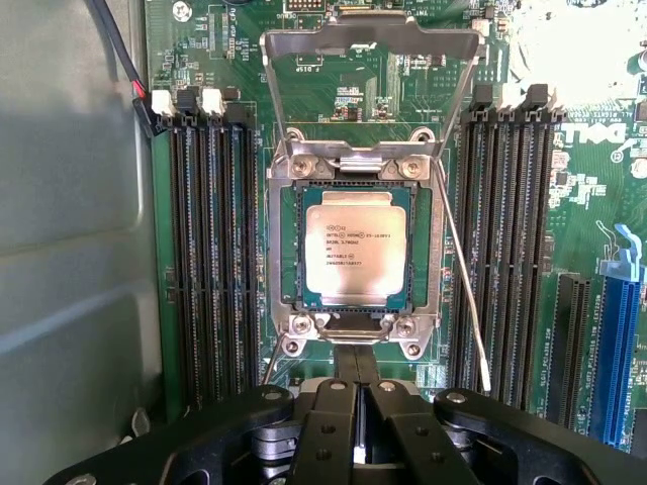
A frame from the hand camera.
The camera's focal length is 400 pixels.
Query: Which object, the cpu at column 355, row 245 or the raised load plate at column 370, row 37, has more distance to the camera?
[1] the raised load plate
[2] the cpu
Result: [2] the cpu
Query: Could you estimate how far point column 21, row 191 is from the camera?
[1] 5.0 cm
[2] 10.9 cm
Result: [2] 10.9 cm
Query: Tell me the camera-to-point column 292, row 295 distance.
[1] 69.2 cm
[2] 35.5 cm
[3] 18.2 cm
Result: [3] 18.2 cm
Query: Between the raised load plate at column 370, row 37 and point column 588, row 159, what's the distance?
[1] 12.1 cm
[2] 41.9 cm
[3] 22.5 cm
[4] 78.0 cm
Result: [1] 12.1 cm
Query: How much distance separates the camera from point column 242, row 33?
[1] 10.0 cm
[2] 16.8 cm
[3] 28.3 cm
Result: [2] 16.8 cm
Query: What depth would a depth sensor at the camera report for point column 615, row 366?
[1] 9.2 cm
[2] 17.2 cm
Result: [2] 17.2 cm
